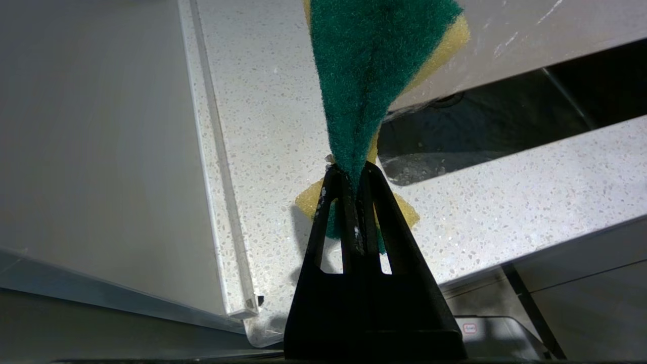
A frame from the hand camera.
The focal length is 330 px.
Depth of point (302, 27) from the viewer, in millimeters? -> 444 mm.
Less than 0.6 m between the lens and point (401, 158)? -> Yes.
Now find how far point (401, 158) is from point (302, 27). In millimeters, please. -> 236 mm.
